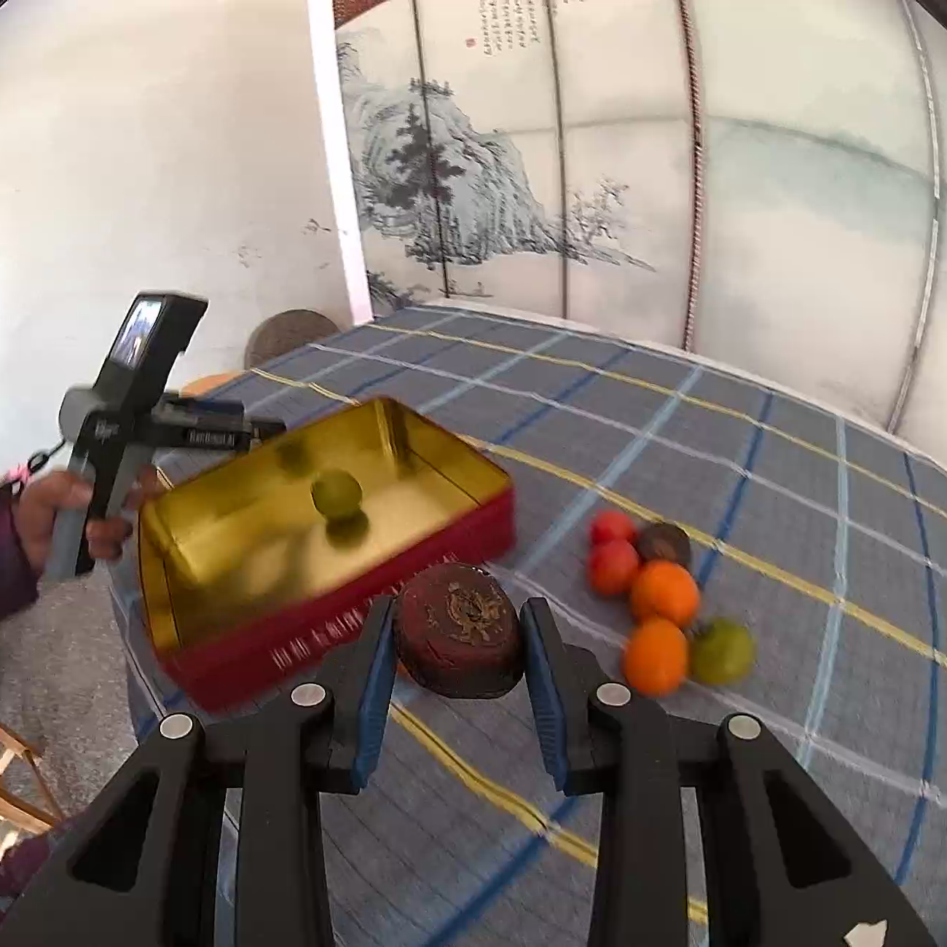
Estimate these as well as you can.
[request] Ignore everything else; how wide is the dark maroon round fruit at (457, 642)? Use inches.
[reply] About 1.2 inches
[request] Say which is nearer to the lens: the dark maroon round fruit at (457, 642) or the green fruit at (337, 494).
[reply] The dark maroon round fruit
